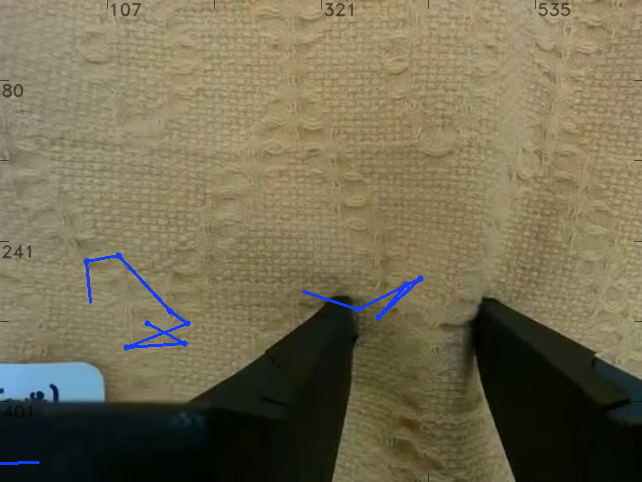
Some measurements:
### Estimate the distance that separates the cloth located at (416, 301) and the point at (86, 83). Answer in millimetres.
86 millimetres

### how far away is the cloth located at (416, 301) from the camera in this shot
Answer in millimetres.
97 millimetres

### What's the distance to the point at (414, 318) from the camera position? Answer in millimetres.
98 millimetres

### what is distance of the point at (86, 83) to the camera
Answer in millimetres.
97 millimetres

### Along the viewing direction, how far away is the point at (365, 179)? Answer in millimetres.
97 millimetres

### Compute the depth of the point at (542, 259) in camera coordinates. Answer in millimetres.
98 millimetres

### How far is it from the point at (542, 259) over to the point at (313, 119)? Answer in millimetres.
62 millimetres

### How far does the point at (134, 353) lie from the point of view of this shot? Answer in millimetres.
105 millimetres

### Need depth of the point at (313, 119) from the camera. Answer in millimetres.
96 millimetres

